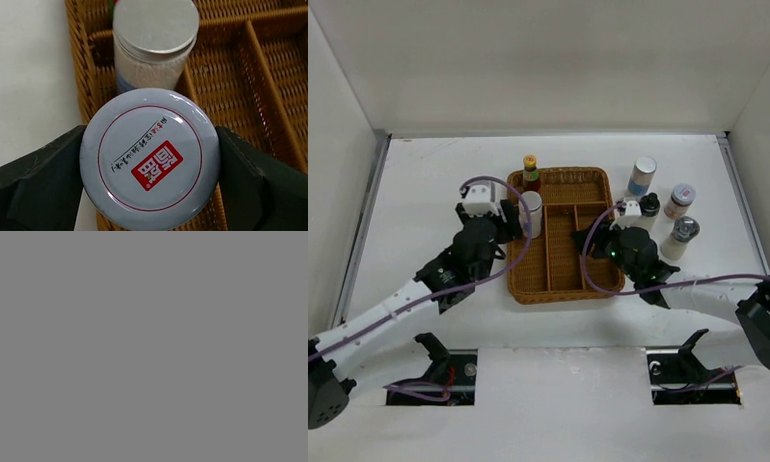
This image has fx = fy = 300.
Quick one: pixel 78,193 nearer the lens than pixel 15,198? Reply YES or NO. NO
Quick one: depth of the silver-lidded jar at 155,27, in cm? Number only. 19.3
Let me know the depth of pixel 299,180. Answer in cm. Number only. 8.0
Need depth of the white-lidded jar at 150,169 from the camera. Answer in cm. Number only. 12.3
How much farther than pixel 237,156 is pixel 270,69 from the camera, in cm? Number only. 25.9
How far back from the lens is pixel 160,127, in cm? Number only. 12.4
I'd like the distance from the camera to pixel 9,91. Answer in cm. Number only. 33.3
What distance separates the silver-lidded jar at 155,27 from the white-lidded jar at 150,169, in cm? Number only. 10.6
